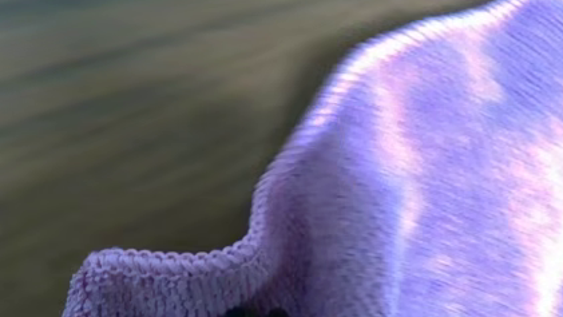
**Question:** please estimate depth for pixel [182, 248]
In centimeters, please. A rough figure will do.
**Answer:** 10 centimeters

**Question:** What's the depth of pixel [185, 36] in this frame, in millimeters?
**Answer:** 111 millimeters

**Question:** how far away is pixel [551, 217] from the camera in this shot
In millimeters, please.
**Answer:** 116 millimeters

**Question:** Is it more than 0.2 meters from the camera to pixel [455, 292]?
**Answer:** No

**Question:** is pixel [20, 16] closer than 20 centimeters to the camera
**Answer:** Yes

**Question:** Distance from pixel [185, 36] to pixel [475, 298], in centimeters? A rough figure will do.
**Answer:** 10 centimeters

